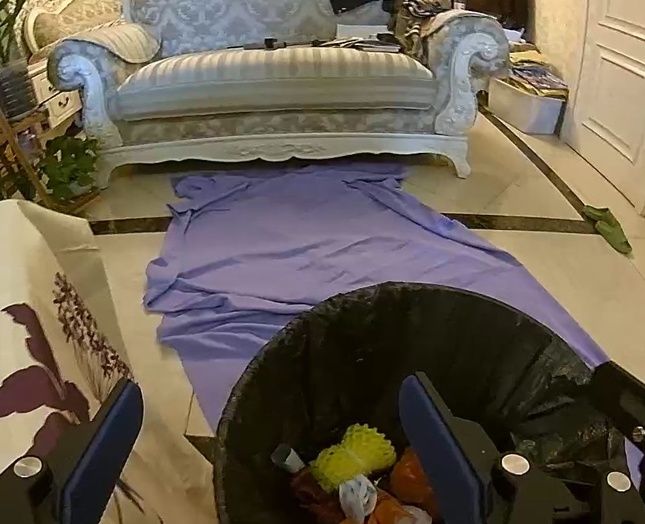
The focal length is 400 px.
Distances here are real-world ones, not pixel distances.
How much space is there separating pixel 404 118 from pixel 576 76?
1.50 m

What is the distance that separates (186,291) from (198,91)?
79.5 cm

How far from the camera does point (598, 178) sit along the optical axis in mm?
1839

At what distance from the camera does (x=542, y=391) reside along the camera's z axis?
0.26m

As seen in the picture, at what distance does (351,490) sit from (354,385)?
0.09 m

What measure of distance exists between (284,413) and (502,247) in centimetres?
121.1

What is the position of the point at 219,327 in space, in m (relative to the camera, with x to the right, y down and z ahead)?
(-0.258, 0.165, 0.982)

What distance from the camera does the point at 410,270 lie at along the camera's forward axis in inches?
45.97

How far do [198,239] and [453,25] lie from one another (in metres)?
1.27

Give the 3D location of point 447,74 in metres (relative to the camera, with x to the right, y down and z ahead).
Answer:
(0.511, -0.732, 1.405)

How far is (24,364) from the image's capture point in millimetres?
157

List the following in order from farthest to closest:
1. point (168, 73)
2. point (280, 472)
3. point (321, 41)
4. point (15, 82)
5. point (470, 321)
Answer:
1. point (321, 41)
2. point (168, 73)
3. point (15, 82)
4. point (470, 321)
5. point (280, 472)

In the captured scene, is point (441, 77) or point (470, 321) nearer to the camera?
point (470, 321)

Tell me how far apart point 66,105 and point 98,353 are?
8.336ft

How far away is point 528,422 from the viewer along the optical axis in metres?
0.26

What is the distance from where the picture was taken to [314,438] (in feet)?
1.06

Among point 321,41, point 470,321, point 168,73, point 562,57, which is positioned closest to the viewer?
point 470,321

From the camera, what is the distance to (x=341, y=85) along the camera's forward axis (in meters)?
1.40

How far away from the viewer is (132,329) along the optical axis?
98.1 centimetres

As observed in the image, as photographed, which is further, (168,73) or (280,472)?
(168,73)

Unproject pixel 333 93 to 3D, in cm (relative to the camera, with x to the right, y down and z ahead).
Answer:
(5.5, -63.5, 142.5)

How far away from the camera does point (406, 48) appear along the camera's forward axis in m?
1.50

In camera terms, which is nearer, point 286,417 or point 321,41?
point 286,417
